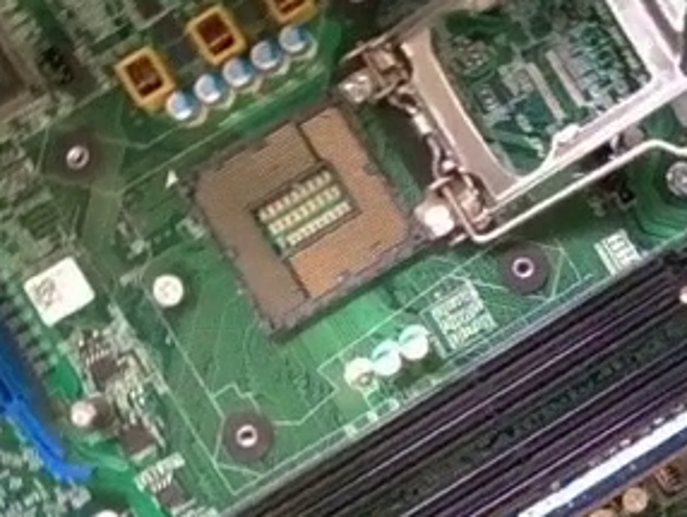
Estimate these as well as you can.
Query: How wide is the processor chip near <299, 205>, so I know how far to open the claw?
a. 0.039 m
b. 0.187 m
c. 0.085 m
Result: a
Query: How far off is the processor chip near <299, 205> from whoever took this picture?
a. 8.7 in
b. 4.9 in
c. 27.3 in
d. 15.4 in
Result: a
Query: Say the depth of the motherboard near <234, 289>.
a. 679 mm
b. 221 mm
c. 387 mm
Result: b
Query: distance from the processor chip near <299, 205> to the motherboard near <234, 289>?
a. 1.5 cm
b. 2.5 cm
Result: b
